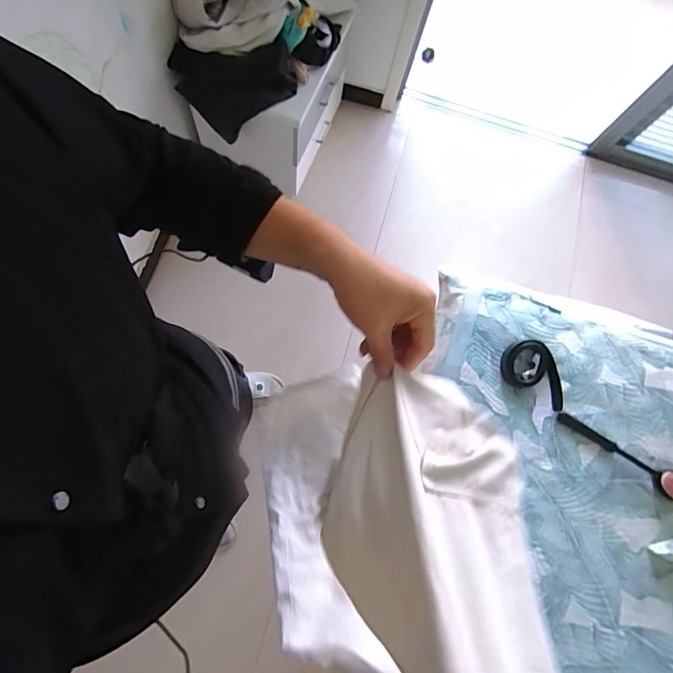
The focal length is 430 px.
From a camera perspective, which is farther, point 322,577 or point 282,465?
point 282,465

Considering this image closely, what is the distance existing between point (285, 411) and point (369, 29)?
5.096ft

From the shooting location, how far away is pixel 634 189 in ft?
6.226

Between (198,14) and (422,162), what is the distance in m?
1.110

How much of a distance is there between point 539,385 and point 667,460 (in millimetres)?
365

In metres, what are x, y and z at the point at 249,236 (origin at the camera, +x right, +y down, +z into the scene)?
(-0.094, -0.108, 0.453)

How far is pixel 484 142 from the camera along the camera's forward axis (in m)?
1.927

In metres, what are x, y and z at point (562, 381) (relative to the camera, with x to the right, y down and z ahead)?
(0.591, 0.113, 1.168)

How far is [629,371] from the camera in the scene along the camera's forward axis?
3.920 ft

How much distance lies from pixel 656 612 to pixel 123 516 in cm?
126.4

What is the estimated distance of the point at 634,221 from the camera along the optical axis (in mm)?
1937

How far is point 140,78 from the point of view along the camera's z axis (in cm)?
113.3

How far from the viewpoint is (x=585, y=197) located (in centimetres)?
195.1

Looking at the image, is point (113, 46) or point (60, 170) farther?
point (113, 46)

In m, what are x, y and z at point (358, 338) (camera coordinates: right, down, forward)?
(0.074, 0.003, 1.462)

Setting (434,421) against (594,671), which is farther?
(594,671)

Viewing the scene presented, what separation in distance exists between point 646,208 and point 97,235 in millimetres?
2285

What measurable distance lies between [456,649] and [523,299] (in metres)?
1.100

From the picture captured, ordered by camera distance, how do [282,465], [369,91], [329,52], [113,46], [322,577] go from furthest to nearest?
[369,91]
[329,52]
[113,46]
[282,465]
[322,577]

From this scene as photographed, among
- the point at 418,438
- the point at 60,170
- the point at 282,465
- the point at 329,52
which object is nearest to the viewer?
the point at 60,170

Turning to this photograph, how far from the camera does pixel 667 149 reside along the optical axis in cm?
177.1

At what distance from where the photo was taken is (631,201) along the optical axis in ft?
6.287

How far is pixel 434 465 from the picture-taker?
14.74 inches
